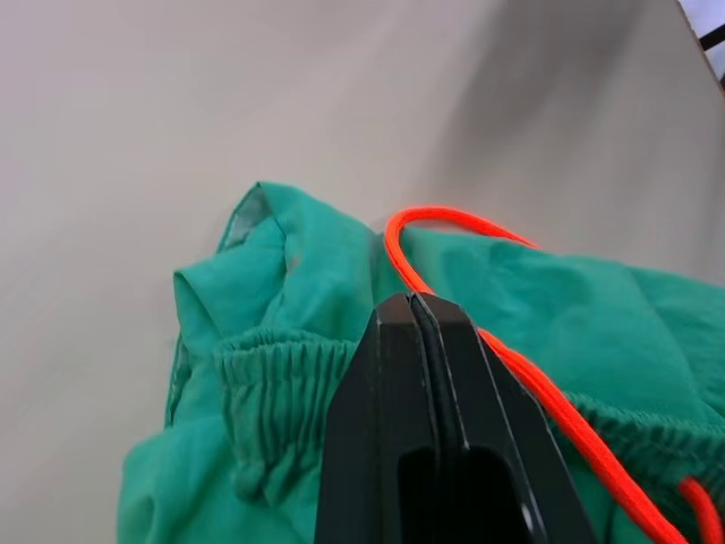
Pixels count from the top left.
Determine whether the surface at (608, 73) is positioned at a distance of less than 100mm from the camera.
no
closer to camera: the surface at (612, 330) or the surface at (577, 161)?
the surface at (612, 330)
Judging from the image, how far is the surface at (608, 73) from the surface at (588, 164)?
63mm
